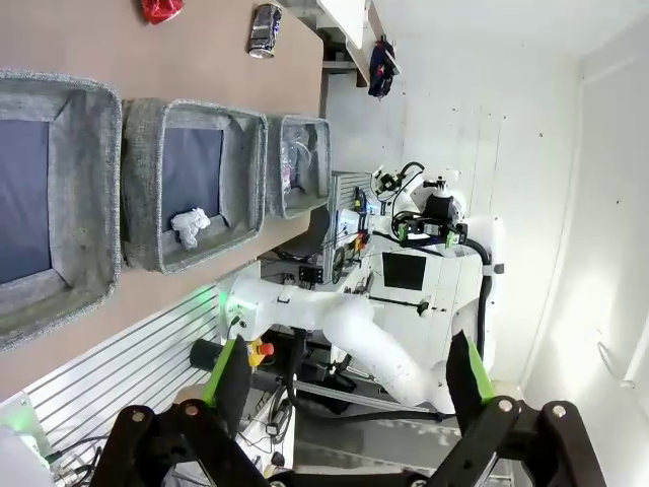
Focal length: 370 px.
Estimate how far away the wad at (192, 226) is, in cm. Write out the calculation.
Actual size ≈ 5.6 cm
Edge pixels: (177, 236), (208, 217)
Size in pixels = √((208 − 177)² + (236 − 217)²) = 36 px
Depth = focal length × actual size ÷ size in pixels = 370 × 5.6 ÷ 36 = 57.6 cm
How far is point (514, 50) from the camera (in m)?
2.80
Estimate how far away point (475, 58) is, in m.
2.96
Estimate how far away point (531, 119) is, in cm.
294.6
